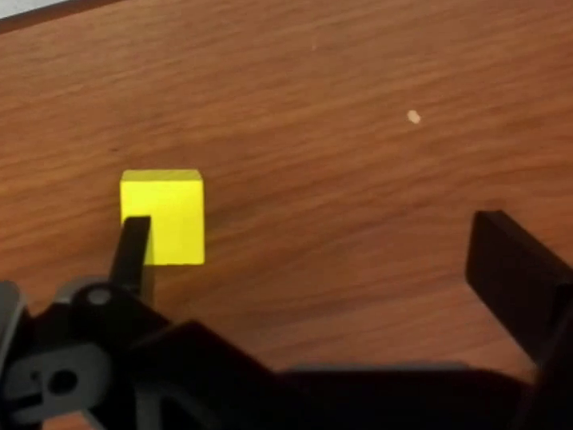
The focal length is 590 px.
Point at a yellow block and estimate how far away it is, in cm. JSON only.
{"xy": [161, 193], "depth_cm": 22.6}
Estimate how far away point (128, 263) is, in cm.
13.0
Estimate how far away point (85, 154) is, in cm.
23.7
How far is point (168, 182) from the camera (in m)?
0.23
